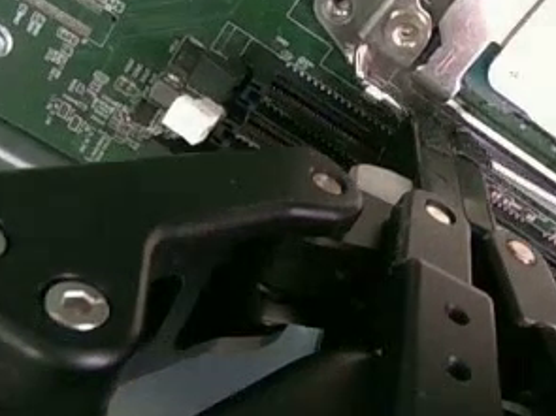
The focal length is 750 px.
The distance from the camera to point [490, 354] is 8.6cm.
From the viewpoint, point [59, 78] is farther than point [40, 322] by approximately 8.9cm.
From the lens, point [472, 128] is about 14.7cm away.
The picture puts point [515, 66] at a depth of 13.6cm.
